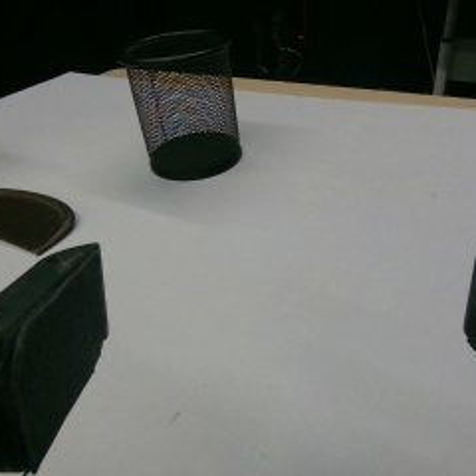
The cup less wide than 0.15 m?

Yes

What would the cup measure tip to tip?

Measured along its longest side, the cup is about 0.128 m.

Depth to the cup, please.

The distance between the lens and the cup is 0.301 m.

